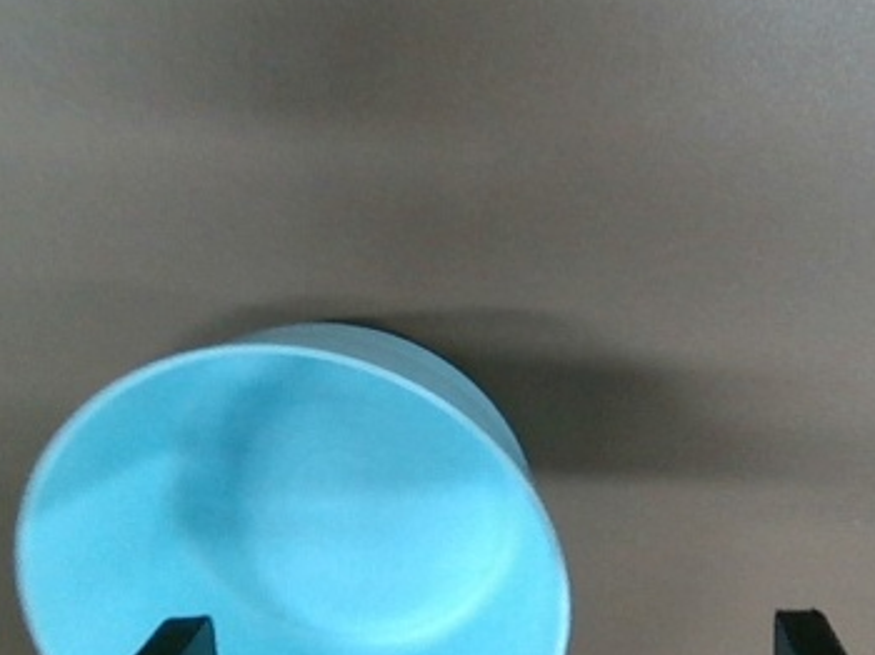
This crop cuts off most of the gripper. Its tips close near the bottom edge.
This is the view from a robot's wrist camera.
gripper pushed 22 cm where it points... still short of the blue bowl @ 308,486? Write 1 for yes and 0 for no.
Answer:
0
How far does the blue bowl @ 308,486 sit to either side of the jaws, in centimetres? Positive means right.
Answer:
-5.5
